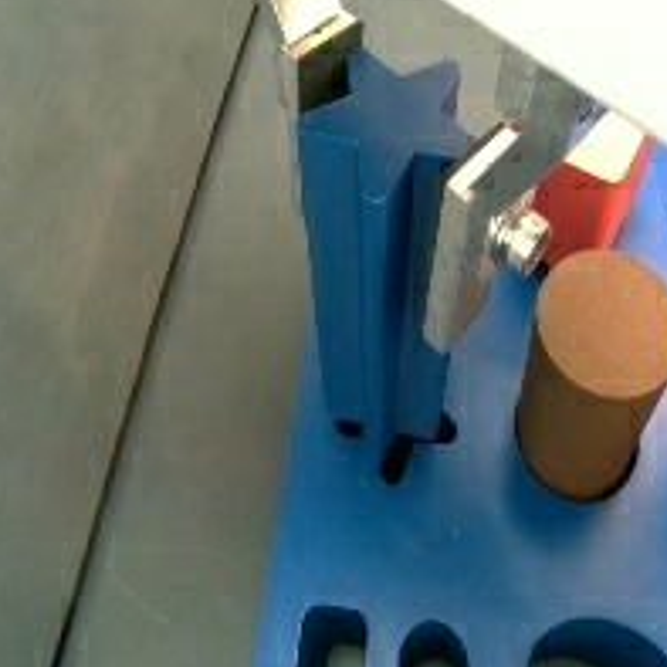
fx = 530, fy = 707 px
From the viewpoint of this photo, the spot at (82, 347) is 27.6 cm away.
The camera sees the spot at (519, 496) at a depth of 18.4 cm.
Comparing how far the spot at (424, 384) and the spot at (414, 126) are from the camera, the nearer is the spot at (414, 126).
The z-distance from the camera to the spot at (482, 76) is 36.5 cm.
Straight-line distance, the spot at (424, 384) to the spot at (82, 347): 19.1 cm.
The depth of the spot at (546, 641) is 17.4 cm.
The spot at (353, 245) has a depth from the camera of 14.0 cm.
